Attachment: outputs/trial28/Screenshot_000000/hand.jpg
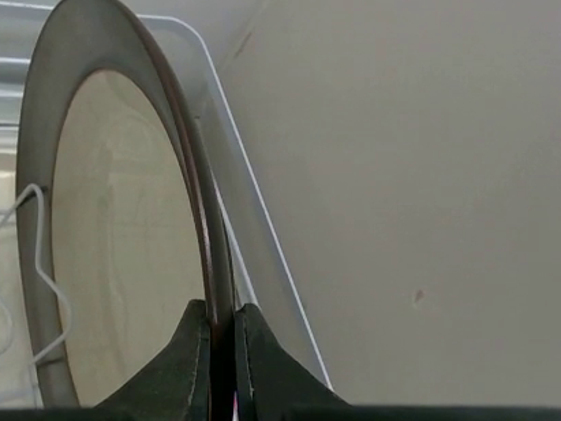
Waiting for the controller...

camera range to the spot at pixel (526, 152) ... 30 cm
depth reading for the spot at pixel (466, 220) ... 32 cm
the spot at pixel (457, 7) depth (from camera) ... 32 cm
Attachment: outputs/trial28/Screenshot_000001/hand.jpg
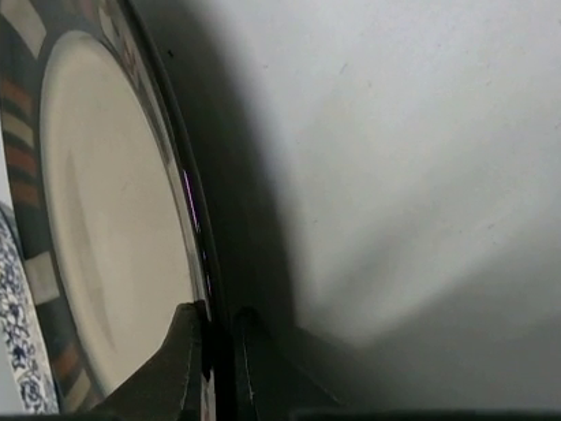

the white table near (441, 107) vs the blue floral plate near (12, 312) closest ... the white table
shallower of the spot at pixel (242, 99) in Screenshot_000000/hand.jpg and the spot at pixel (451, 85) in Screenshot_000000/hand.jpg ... the spot at pixel (451, 85) in Screenshot_000000/hand.jpg
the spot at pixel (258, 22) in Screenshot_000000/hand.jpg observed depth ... 47 cm
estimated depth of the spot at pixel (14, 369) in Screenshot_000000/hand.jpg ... 32 cm
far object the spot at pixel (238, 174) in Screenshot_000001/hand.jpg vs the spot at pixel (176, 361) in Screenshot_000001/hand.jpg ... the spot at pixel (238, 174) in Screenshot_000001/hand.jpg
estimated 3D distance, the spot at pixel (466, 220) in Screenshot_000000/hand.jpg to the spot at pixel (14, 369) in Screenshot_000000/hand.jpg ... 29 cm
